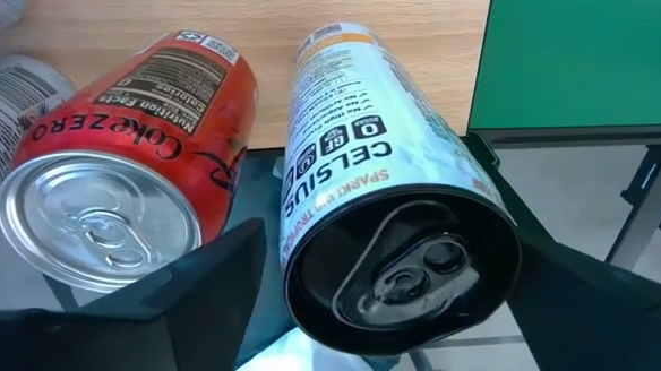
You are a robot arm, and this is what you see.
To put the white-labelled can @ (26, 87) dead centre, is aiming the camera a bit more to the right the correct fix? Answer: No
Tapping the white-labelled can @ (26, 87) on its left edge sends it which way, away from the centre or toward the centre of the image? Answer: Toward the centre
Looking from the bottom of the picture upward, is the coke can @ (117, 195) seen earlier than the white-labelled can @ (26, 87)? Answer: Yes
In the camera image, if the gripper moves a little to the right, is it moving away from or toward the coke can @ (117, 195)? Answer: Away from
